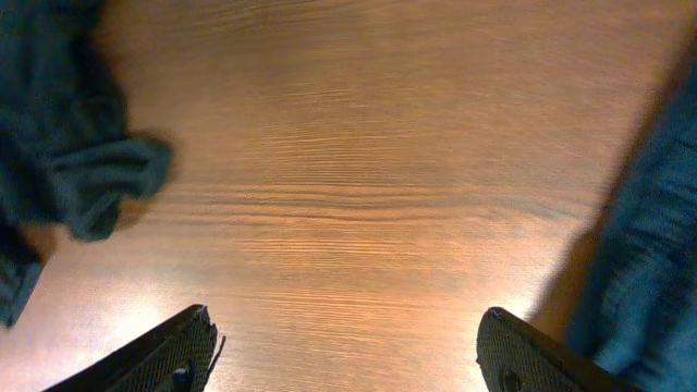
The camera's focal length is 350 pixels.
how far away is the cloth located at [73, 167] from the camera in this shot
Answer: about 12.9 inches
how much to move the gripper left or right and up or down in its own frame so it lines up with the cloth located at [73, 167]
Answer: 10.1 inches left, 1.6 inches down
